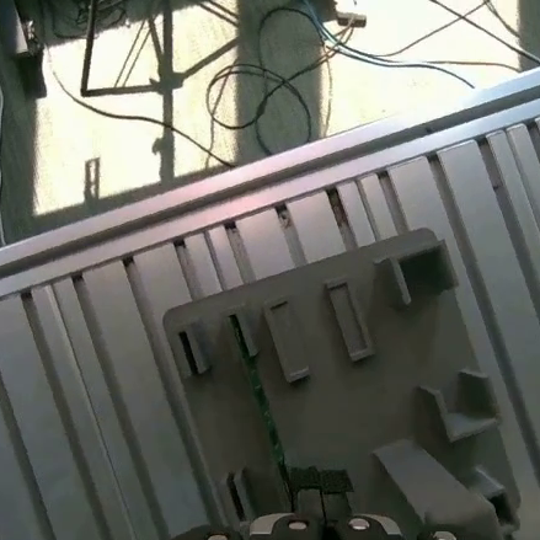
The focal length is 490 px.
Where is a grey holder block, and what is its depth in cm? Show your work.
Location: (468, 411)
Edges: (437, 414), (492, 393)
Span in the image = √((492 − 437)² + (414 − 393)²) = 59 px
Actual span ≈ 3.9 cm
Distance = focal length × actual span ÷ span in the image = 490 × 3.9 ÷ 59 = 32.4 cm
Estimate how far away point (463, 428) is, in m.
0.317
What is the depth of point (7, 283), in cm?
35.6
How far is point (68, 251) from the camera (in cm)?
36.2
